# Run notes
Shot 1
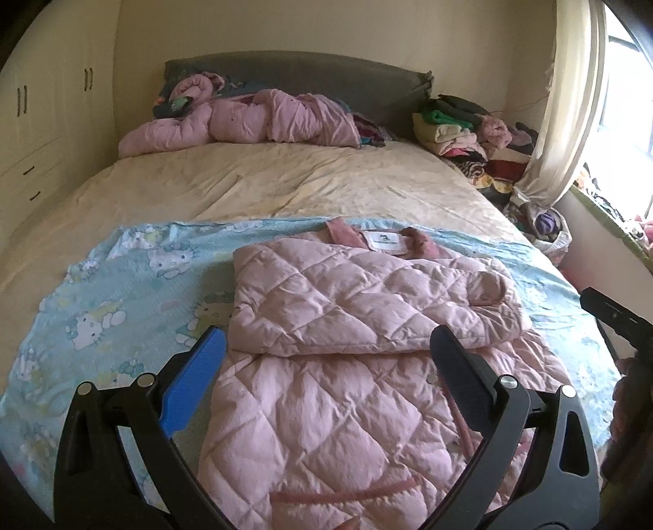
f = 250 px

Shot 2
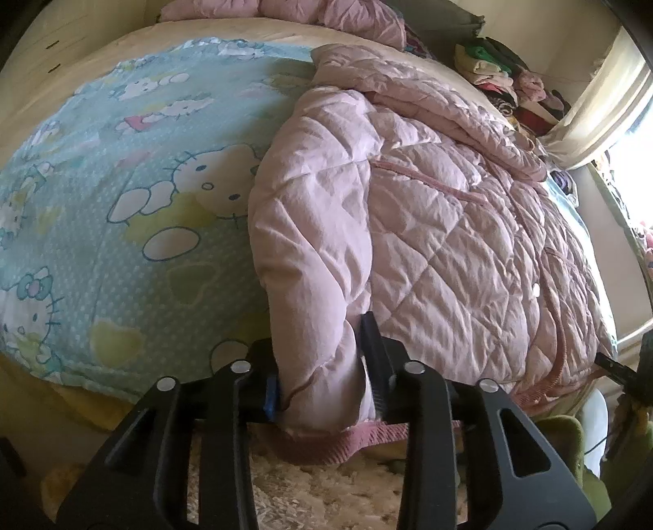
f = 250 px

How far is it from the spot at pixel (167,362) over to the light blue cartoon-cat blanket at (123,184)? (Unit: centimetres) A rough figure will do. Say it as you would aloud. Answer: Fourteen centimetres
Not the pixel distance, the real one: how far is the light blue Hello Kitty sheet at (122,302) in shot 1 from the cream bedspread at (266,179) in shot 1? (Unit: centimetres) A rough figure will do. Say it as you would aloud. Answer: Fifty-nine centimetres
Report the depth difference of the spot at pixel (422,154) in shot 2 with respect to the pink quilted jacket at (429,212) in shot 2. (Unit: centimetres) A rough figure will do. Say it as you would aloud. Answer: Four centimetres
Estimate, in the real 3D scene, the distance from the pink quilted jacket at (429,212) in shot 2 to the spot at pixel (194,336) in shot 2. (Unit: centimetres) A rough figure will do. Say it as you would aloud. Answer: Seventeen centimetres
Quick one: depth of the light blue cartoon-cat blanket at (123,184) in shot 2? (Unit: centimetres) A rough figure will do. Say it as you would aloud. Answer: Fourteen centimetres
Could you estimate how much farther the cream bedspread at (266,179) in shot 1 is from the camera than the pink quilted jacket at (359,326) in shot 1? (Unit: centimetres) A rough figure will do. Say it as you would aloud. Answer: Fifty centimetres
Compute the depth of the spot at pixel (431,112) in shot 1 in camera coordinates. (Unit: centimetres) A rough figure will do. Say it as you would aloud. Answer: One hundred forty-two centimetres
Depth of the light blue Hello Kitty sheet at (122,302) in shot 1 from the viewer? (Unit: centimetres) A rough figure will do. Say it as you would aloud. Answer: Thirty-two centimetres
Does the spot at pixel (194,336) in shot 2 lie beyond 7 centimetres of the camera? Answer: Yes
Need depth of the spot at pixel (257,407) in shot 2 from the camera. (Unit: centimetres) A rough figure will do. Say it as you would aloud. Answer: Six centimetres
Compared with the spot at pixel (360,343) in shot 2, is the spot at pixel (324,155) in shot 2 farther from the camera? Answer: Yes
